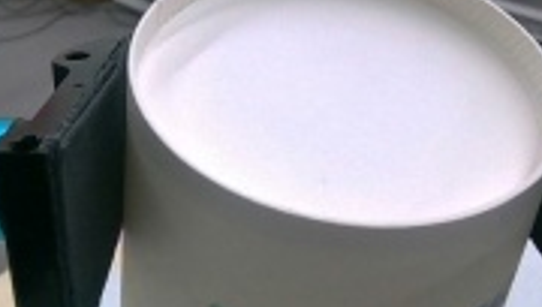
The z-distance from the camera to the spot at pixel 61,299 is 7.7 cm.
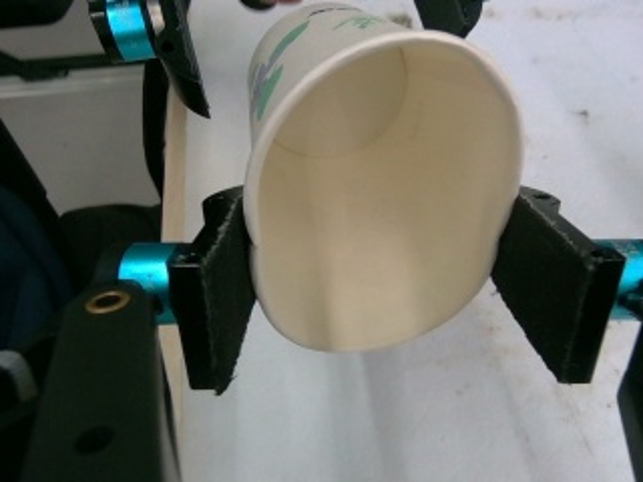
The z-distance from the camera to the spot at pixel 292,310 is 10.0 cm.
